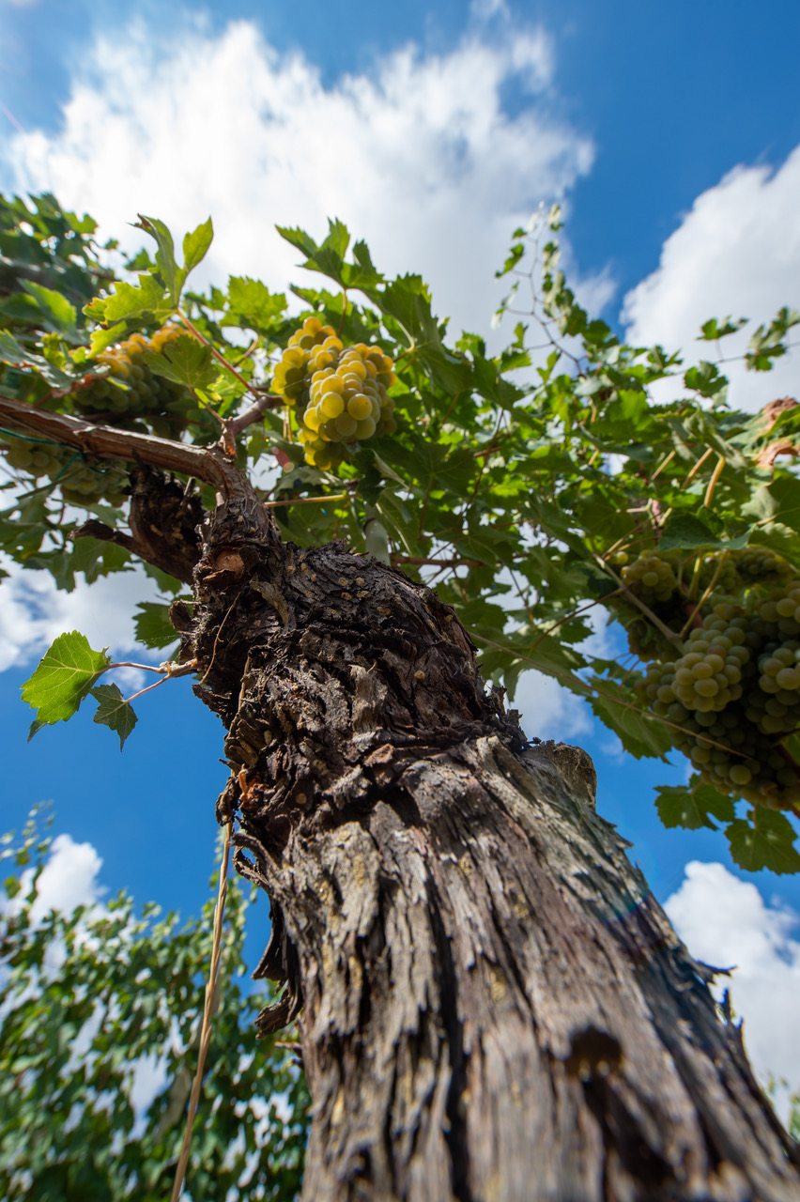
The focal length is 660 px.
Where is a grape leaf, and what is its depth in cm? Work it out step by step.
Position in the image: (64, 678)
Opposite edges: (31, 732), (88, 640)
Size in the image = sqrt((88 - 31)^2 + (732 - 640)^2) = 108 px
True size ≈ 6.1 cm
Distance = focal length * true size / size in the image = 660 * 6.1 / 108 = 37.3 cm
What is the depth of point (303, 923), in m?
0.228
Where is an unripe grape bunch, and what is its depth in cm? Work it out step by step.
Position in the image: (334, 392)
Opposite edges: (308, 317), (355, 449)
Size in the image = sqrt((355 - 308)^2 + (449 - 317)^2) = 140 px
True size ≈ 10.0 cm
Distance = focal length * true size / size in the image = 660 * 10.0 / 140 = 47.1 cm
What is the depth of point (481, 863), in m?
0.219
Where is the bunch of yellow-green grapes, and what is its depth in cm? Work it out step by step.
Position in the image: (698, 576)
Opposite edges: (623, 583), (790, 566)
Size in the image = sqrt((790 - 623)^2 + (583 - 566)^2) = 168 px
True size ≈ 13.9 cm
Distance = focal length * true size / size in the image = 660 * 13.9 / 168 = 54.6 cm
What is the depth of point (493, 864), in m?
0.218
